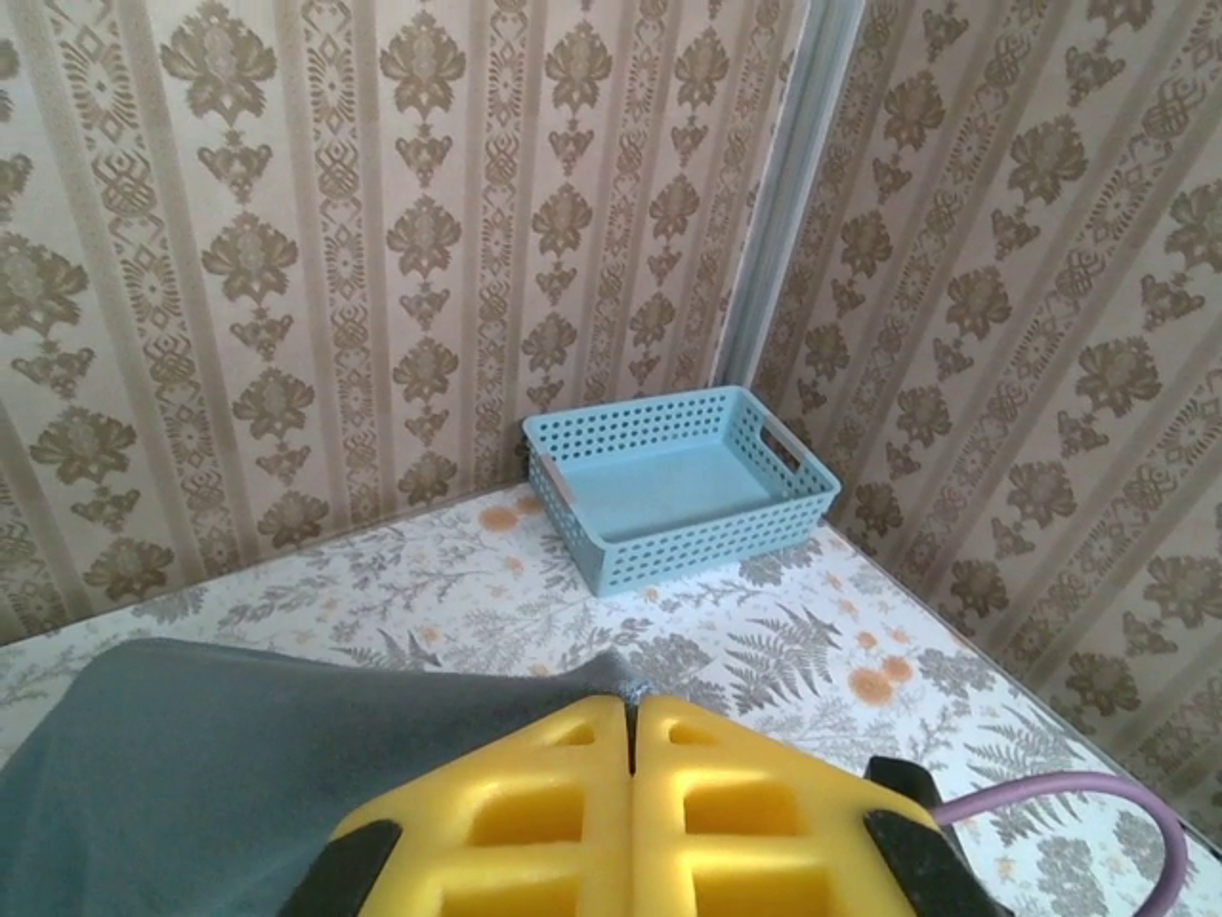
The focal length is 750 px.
Hey, how wide's the basket?
[A] 300 millimeters
[B] 529 millimeters
A
